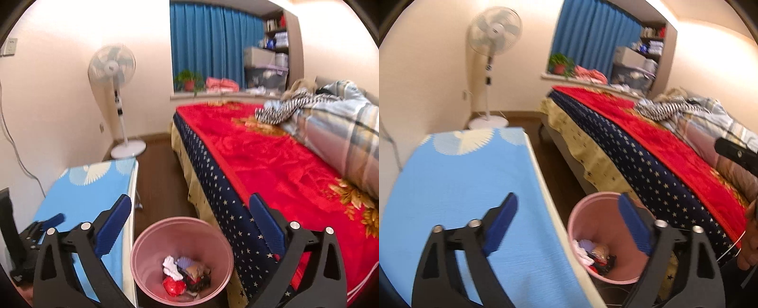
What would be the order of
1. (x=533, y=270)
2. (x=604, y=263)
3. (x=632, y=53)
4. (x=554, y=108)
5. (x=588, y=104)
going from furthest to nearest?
(x=632, y=53) > (x=554, y=108) > (x=588, y=104) > (x=604, y=263) > (x=533, y=270)

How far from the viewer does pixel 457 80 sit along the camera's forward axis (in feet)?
2.36

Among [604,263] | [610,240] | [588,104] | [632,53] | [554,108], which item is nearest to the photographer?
[604,263]

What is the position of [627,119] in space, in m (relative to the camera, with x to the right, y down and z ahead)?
(0.238, -0.143, 0.544)

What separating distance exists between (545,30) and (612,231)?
170.5 centimetres

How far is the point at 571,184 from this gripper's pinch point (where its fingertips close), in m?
0.79

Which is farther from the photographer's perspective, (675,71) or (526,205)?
(675,71)

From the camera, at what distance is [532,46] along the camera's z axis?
3.737 feet

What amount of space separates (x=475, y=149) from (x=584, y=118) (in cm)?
45.7

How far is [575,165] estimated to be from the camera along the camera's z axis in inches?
28.00

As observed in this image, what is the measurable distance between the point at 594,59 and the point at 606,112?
2.00m

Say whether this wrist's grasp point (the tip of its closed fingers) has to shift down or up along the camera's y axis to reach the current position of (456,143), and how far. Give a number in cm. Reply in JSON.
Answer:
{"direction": "up", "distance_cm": 7.7}

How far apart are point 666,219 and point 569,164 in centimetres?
55.0

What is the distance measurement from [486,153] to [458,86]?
83.0 centimetres

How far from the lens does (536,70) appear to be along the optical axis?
132.3 cm

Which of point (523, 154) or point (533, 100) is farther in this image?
point (533, 100)

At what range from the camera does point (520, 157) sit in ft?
1.39

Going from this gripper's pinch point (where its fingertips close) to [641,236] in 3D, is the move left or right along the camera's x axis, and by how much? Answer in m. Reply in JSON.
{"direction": "right", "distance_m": 0.044}

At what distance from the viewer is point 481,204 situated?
266 mm

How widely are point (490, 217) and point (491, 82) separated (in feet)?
5.04

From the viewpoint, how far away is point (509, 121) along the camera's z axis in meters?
1.40

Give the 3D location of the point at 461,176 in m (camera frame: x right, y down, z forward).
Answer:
(-0.286, 0.058, 0.311)

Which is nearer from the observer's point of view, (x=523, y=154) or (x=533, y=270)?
(x=533, y=270)

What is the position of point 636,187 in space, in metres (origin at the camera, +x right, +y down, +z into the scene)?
(0.197, 0.095, 0.385)

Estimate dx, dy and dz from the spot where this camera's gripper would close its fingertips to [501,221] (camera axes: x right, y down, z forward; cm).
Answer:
(-4.1, 0.6, -5.4)

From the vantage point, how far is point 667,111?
2.235 ft

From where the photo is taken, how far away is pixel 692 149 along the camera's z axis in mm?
495
